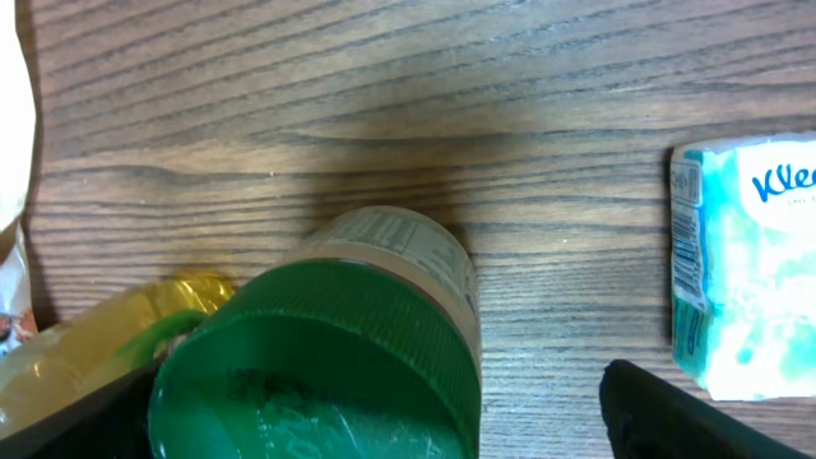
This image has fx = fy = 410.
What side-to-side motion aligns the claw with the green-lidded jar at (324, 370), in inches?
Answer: left 0.5
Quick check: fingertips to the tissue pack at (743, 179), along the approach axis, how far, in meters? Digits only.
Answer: 0.031
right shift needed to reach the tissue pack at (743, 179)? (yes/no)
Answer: Yes
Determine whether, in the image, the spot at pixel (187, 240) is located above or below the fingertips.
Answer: Above
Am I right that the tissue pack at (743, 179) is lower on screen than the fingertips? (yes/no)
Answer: No
